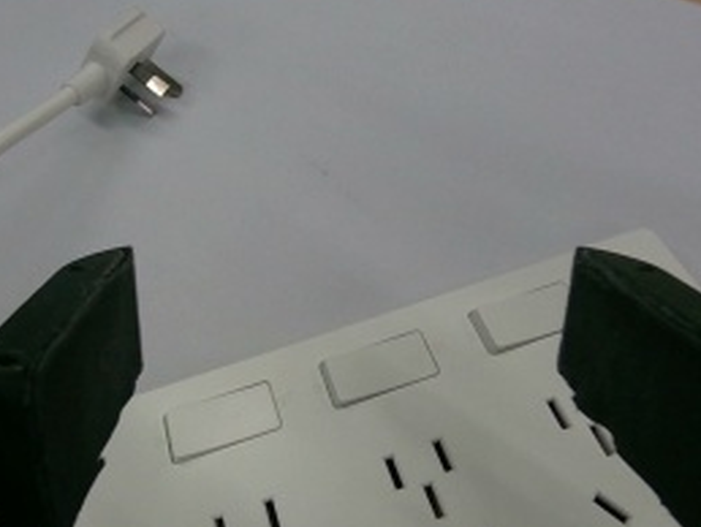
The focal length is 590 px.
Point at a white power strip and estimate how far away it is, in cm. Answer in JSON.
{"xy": [384, 446], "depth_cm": 14.7}
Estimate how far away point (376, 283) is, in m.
0.202
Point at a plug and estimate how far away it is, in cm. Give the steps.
Location: (120, 69)
Edges: (98, 34), (151, 113)
Apparent size = √((151 − 98)² + (113 − 34)²) = 95 px
Actual size ≈ 4.0 cm
Distance = focal length × actual size / apparent size = 590 × 4.0 / 95 = 24.8 cm
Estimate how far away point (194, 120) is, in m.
0.259
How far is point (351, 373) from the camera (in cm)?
15.8
